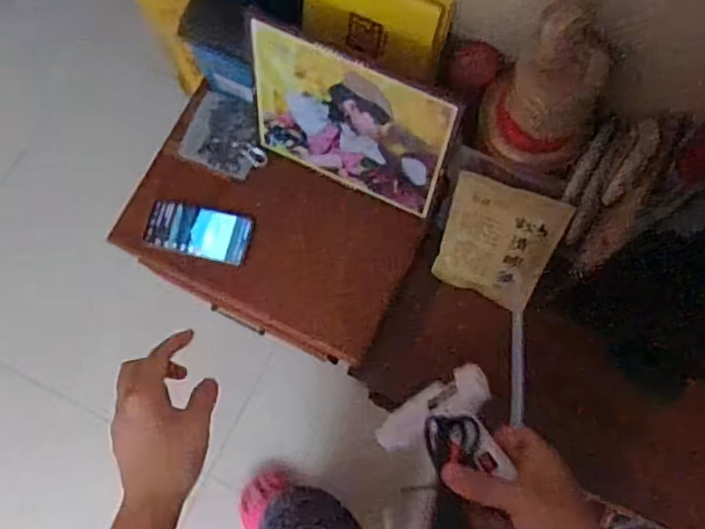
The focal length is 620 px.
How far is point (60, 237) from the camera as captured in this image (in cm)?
178.1

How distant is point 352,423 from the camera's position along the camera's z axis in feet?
4.322

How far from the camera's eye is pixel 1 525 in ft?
5.686

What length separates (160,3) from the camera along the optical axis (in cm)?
96.5

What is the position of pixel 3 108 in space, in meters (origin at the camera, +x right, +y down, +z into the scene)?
(-0.964, -0.431, 1.811)

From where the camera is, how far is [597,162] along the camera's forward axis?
0.802 m

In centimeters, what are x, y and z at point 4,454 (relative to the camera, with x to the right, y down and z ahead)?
(-92.7, 51.2, 171.7)

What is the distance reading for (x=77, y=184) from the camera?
1.829 metres

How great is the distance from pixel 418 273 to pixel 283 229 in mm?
229

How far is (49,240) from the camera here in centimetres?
176.5

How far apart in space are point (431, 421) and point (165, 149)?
72.4 cm

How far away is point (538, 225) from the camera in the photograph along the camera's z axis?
0.861 m

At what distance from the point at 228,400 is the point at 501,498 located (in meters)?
1.017

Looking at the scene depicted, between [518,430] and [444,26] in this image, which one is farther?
[444,26]

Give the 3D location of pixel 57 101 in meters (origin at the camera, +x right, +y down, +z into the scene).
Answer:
(-0.830, -0.459, 1.836)

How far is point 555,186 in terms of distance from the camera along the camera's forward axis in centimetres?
81.5

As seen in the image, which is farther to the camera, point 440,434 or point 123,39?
point 123,39

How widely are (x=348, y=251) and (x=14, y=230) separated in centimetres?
116.2

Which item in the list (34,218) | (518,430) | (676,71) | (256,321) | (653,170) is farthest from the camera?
(34,218)

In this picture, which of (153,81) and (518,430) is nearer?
(518,430)

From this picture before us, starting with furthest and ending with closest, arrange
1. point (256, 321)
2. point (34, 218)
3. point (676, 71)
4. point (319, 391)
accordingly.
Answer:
point (34, 218) > point (319, 391) > point (256, 321) > point (676, 71)

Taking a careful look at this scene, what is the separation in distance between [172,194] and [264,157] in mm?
157

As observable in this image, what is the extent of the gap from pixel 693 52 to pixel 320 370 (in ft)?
2.993
